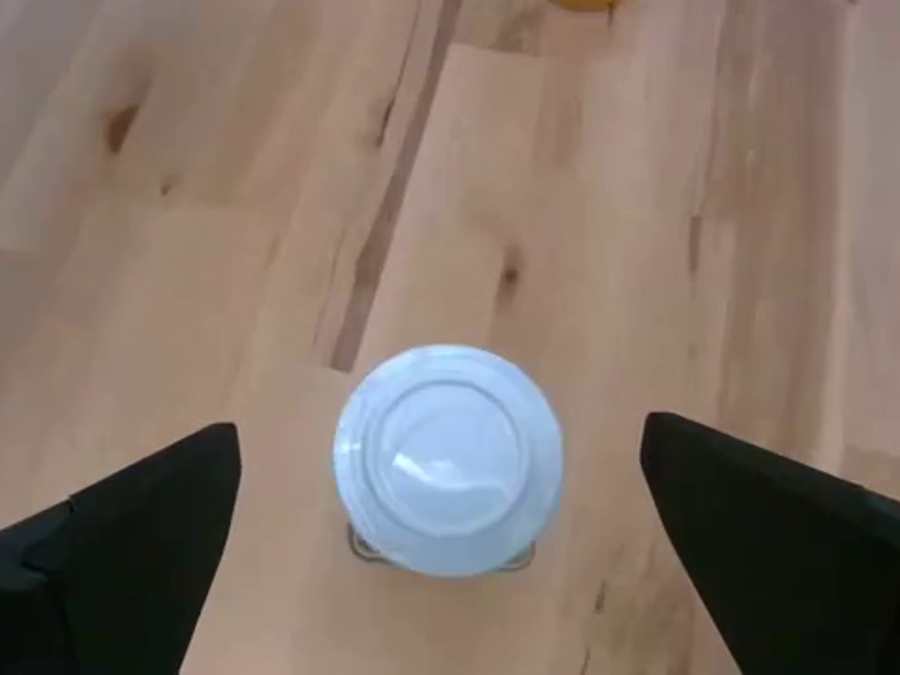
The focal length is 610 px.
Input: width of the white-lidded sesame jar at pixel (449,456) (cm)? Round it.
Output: 4 cm.
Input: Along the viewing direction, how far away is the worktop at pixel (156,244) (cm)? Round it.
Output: 26 cm.
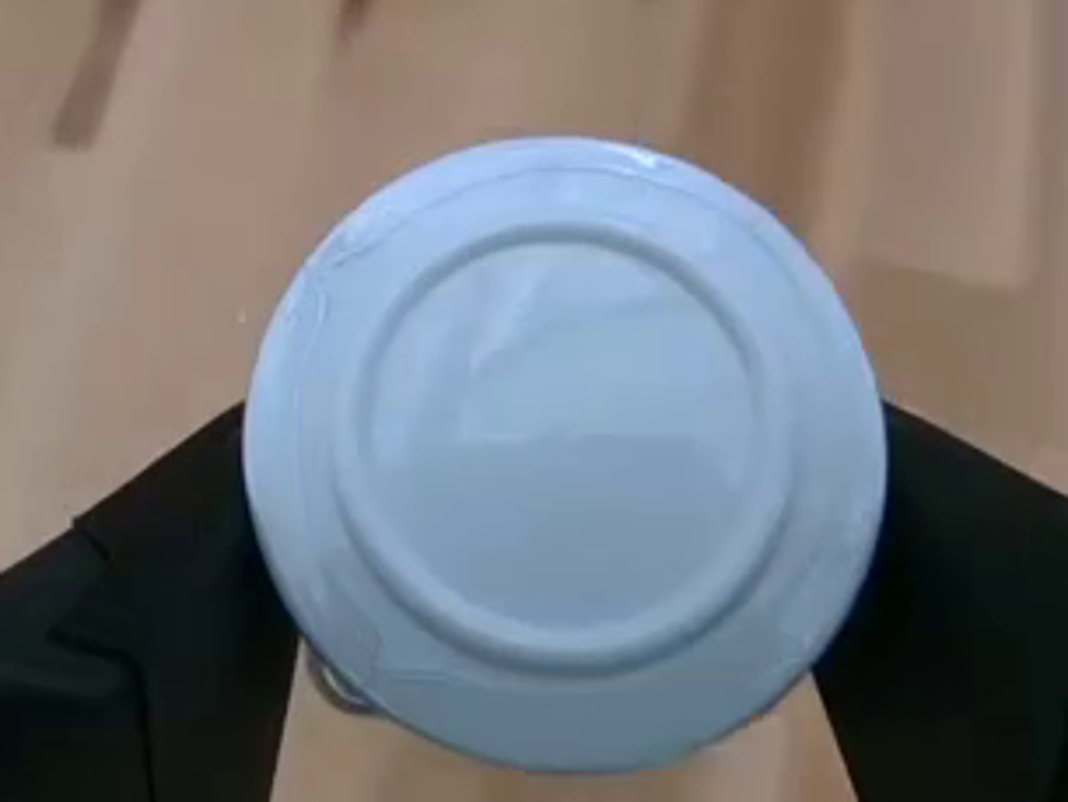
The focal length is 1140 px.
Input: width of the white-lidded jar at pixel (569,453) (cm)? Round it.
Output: 4 cm.
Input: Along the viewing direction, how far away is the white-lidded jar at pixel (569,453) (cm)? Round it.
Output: 8 cm.
